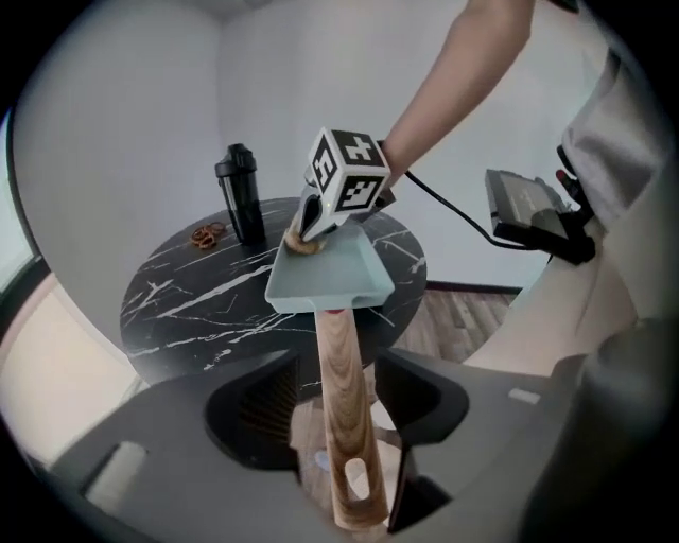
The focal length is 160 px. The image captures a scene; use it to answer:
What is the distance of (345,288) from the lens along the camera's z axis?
240mm

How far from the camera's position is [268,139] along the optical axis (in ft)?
2.292

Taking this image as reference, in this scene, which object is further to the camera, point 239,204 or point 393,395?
point 239,204

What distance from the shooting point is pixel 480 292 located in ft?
4.012

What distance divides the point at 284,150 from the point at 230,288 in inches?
34.13

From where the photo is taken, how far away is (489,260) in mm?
1008

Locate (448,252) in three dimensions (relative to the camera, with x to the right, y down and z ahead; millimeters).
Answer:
(797, -134, 1046)

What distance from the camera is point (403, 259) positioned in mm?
312

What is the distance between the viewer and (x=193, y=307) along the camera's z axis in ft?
0.659

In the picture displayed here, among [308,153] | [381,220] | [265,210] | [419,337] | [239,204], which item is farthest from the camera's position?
[419,337]

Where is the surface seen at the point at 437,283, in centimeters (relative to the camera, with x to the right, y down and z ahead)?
(82.7, 10.7, 123.3)

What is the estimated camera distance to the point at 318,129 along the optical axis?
66.3 cm

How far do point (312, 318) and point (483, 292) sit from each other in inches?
68.09

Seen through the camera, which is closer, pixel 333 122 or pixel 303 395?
pixel 303 395

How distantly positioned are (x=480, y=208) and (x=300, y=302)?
1.204 m

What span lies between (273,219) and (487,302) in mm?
1758

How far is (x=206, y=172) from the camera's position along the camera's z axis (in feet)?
2.190
